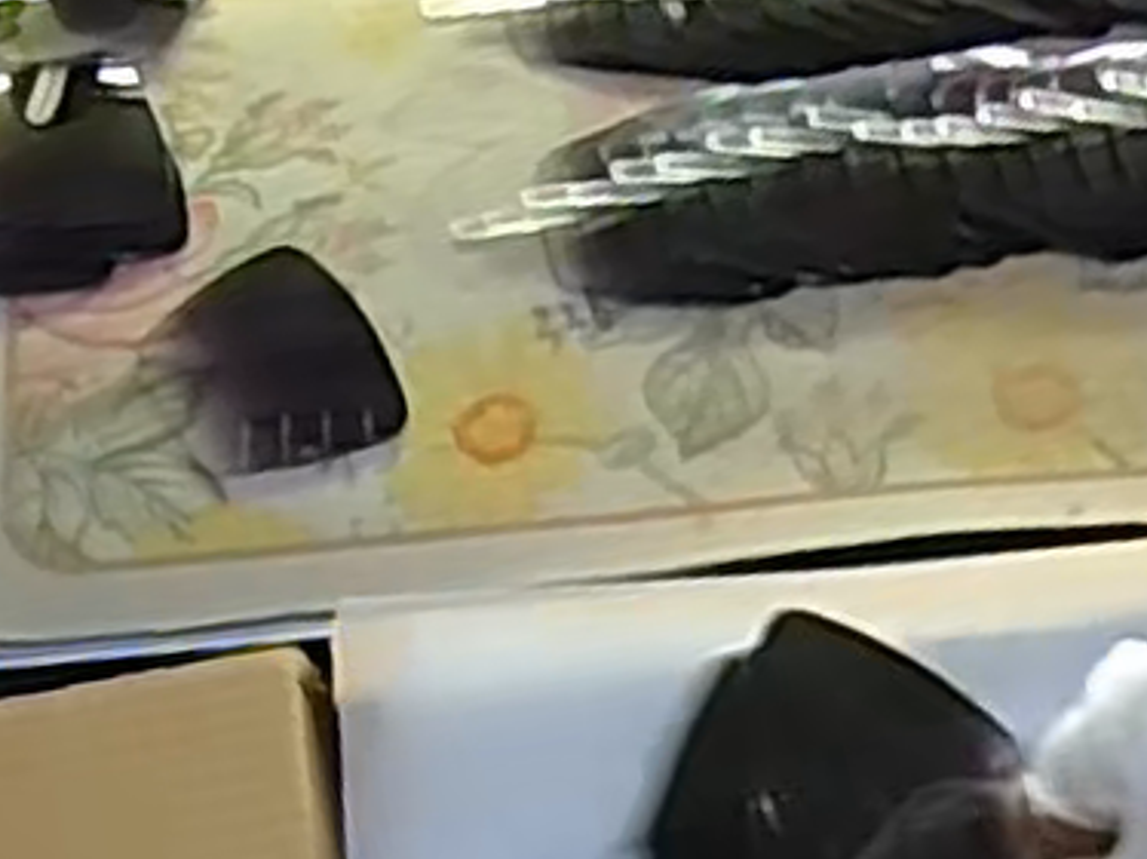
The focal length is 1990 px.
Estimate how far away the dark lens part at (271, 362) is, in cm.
54.3
